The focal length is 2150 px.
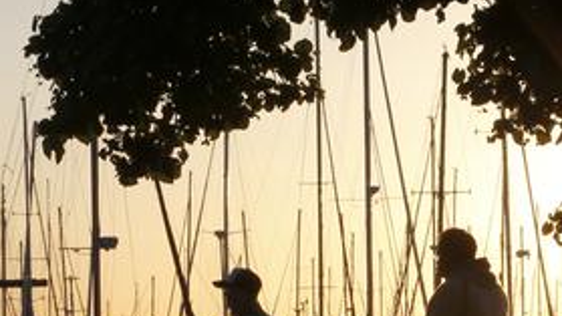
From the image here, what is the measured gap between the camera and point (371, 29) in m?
14.9

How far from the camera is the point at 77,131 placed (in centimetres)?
1424

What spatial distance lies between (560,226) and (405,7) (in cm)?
282

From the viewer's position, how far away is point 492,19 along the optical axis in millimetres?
15269

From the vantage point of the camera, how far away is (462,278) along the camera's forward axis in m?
13.5

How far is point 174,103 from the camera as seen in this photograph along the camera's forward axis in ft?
48.4

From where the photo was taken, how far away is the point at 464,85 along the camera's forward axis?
16933mm

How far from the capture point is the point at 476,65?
16.7 metres

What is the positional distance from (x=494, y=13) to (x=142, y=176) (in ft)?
9.02

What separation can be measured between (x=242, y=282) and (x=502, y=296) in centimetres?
261

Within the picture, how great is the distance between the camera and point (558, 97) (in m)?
15.9

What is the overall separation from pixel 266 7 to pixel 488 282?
2.71 m

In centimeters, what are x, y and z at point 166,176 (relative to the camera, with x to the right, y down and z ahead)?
(-82, 13, 1541)

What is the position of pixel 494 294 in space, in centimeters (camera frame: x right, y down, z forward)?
(135, 86, 1349)

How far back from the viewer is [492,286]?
1354 cm

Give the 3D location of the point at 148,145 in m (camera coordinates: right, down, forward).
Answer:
(-0.92, -0.08, 14.93)

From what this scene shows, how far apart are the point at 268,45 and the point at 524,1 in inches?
82.8
